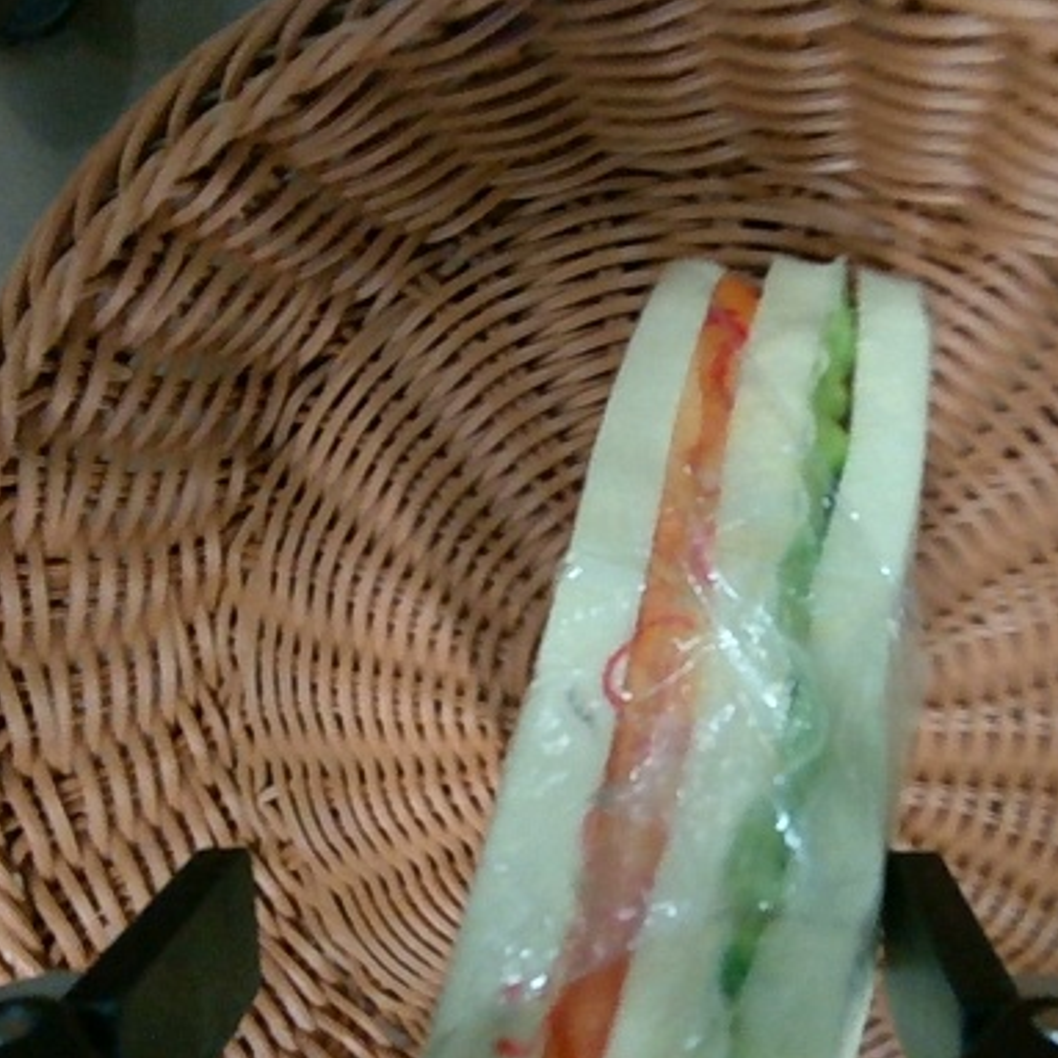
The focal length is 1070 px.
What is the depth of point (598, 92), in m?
0.183
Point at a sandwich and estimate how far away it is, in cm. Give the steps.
Pixel: (694, 761)
Edges: (532, 692), (897, 784)
Size in pixels = sqrt((897 - 532)^2 + (784 - 692)^2) = 376 px
Physical size: about 5.2 cm
Distance from the camera = focal length * physical size / size in pixels = 1070 * 5.2 / 376 = 14.8 cm
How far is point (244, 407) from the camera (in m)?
0.218
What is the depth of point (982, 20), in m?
0.154
